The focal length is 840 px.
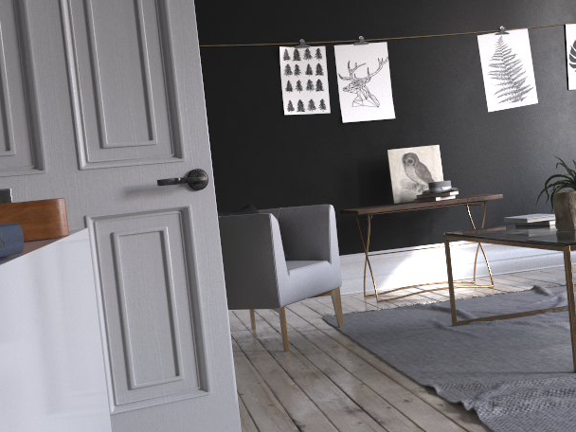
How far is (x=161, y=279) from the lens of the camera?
3016mm

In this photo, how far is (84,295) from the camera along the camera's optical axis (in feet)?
4.54

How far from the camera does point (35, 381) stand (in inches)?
28.3

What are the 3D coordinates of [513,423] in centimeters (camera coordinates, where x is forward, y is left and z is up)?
(299, -80, -74)

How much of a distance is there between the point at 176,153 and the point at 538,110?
5.05m

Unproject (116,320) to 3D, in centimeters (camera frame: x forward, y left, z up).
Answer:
(294, 60, -37)

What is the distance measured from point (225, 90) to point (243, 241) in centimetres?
235

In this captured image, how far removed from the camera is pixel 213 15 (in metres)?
6.83

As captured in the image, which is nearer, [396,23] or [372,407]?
[372,407]

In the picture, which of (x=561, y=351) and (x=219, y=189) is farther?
(x=219, y=189)

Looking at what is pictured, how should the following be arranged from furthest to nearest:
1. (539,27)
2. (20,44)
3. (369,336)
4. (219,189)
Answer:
(539,27)
(219,189)
(369,336)
(20,44)

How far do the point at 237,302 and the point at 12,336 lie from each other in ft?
14.1

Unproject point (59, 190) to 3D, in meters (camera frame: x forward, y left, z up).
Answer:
(2.85, 0.78, 0.08)

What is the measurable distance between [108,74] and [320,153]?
4.15 m

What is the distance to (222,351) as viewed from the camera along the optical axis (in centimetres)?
309

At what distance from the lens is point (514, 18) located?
23.9 ft

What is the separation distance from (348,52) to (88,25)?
14.2 ft

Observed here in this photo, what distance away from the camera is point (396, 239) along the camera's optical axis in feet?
23.4

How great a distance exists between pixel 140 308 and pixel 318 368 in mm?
1518

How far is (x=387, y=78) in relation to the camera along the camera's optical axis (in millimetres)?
7084

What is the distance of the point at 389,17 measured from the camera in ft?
23.2

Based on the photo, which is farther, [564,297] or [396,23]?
[396,23]

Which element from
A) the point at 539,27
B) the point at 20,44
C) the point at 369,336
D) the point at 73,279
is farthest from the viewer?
the point at 539,27
